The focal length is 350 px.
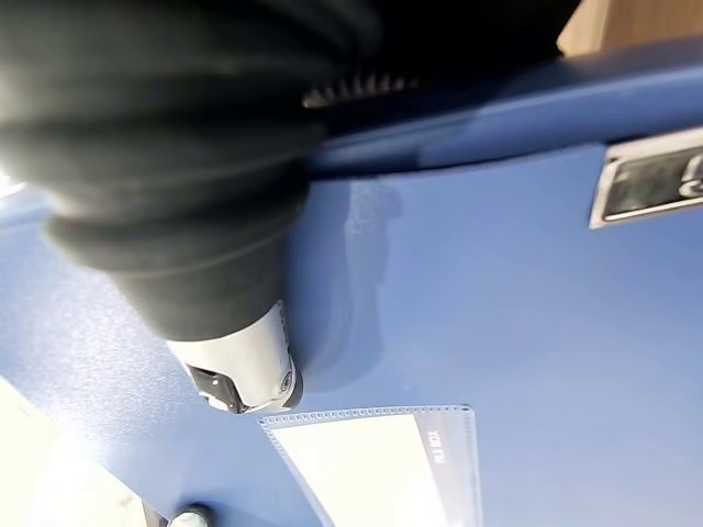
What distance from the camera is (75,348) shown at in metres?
0.142

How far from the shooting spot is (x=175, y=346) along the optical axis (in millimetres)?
87

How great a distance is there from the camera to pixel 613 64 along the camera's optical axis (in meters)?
0.073

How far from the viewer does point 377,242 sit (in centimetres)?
10.3

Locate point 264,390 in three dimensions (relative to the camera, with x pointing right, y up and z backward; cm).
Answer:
(-2.3, -3.8, -11.6)

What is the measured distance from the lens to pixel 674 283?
0.091m

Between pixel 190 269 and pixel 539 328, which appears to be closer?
pixel 190 269

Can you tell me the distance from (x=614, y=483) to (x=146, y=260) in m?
0.250

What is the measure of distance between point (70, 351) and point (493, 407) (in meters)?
0.177

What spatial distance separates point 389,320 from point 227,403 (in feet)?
0.208

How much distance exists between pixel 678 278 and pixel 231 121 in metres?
0.117

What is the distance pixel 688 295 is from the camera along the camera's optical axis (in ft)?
0.299

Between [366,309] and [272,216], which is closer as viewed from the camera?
[272,216]

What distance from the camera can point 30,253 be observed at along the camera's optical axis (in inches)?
3.94

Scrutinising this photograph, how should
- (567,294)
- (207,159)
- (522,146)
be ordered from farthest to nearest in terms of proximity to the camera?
1. (567,294)
2. (522,146)
3. (207,159)

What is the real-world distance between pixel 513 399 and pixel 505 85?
0.108 meters

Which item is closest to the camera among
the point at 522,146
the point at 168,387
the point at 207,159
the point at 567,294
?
the point at 207,159

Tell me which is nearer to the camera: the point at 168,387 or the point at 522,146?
the point at 522,146

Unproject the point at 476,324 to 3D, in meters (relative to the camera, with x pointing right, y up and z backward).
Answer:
(0.049, -0.016, -0.120)

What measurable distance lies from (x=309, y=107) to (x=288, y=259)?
0.052 m

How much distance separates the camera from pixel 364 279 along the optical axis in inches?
4.78

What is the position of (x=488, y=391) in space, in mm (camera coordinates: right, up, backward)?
(60, -44, -135)

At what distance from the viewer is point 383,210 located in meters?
0.091
